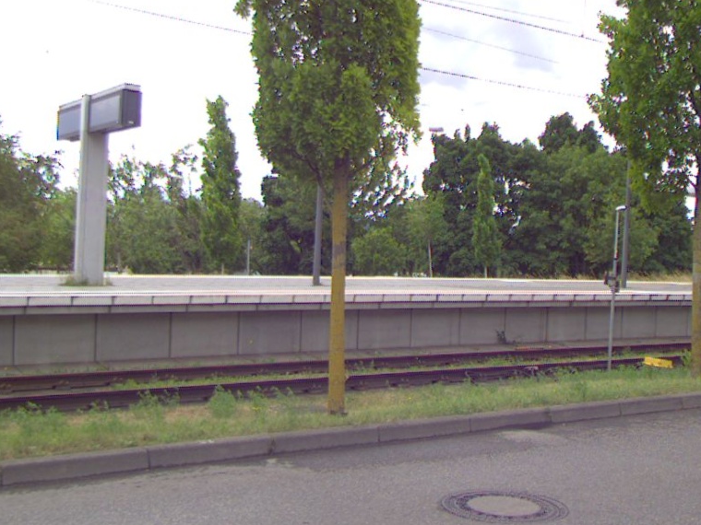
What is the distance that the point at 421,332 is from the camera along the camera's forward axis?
56.6 feet

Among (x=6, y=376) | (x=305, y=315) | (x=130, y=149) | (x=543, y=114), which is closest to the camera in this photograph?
(x=6, y=376)

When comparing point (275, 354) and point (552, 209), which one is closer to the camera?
point (275, 354)

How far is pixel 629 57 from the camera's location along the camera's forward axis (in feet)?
39.2

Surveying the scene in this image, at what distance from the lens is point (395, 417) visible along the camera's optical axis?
25.3 feet

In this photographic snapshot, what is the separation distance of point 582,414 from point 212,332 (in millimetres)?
7457

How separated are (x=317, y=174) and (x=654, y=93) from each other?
16.3 ft

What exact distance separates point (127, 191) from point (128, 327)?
604 inches

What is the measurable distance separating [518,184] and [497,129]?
4040 millimetres

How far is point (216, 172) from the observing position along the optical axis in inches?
1282

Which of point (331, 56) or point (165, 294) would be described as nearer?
point (331, 56)

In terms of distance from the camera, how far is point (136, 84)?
566 inches

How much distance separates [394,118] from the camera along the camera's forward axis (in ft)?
29.3

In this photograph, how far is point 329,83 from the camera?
882cm

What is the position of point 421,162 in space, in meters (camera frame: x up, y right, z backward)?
(5.84, 4.34, -55.32)

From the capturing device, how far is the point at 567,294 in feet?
61.1

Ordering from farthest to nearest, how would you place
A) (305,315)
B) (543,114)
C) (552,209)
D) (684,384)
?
(543,114), (552,209), (305,315), (684,384)

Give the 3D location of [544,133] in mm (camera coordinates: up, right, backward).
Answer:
(7987, 12390, -58270)

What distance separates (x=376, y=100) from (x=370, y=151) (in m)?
0.49

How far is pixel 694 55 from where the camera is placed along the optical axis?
11.6 m

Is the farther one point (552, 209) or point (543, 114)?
point (543, 114)

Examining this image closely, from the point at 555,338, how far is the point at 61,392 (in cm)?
1083

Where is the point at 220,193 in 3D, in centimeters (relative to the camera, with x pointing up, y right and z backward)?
(239, -468, -3277)
